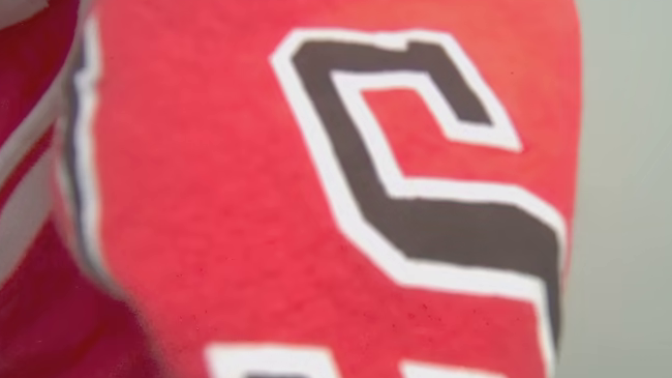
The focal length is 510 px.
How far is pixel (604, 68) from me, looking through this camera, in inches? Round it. It's roughly 20in from the lens.
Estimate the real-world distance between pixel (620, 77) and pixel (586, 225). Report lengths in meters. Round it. Roughly 0.17m in a straight line.
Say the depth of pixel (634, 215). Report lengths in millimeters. Around 525mm.
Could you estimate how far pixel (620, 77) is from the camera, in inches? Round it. Looks like 20in.
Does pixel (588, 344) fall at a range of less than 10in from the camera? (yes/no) no
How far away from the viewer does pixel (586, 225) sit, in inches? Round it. Its depth is about 22in.
